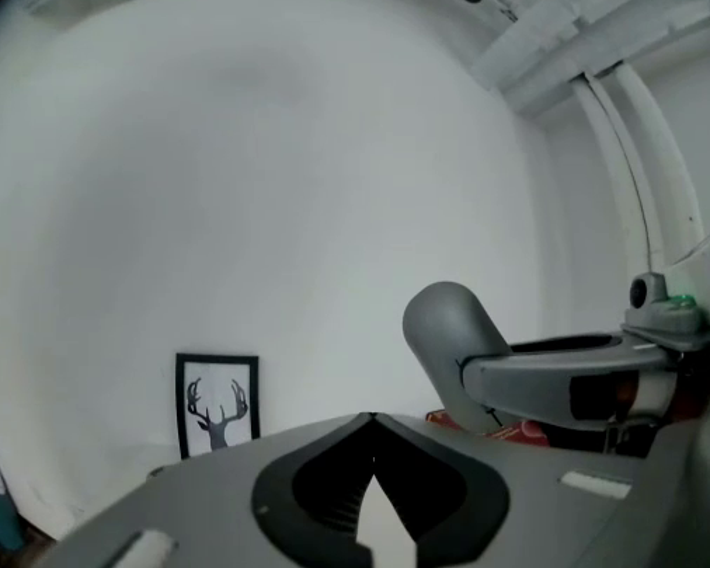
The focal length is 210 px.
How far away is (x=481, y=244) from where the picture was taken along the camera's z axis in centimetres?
51.6

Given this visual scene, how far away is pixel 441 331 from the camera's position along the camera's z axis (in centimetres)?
12.3

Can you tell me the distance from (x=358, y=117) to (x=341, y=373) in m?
0.595

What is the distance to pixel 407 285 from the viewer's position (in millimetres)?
444

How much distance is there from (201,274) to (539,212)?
1040 millimetres

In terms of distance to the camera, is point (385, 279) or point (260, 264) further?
point (385, 279)

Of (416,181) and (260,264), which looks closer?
(260,264)

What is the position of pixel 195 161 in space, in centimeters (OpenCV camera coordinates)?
(-32.9, -26.0, 36.3)

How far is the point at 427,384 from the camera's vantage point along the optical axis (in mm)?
426

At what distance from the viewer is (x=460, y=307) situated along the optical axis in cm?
12.2

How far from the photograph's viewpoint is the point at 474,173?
0.544m

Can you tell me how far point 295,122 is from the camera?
1.392 ft

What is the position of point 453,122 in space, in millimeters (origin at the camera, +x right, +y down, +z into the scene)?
(297, -517, 552)

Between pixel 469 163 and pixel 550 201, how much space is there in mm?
496

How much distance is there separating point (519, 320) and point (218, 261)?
30.73 inches

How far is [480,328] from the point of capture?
11.6cm

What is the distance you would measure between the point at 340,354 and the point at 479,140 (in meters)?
0.771

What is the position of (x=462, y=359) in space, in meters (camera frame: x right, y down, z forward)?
(0.065, 0.045, 0.113)

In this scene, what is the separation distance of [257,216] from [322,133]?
9.54 inches

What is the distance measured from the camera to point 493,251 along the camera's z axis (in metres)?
0.525
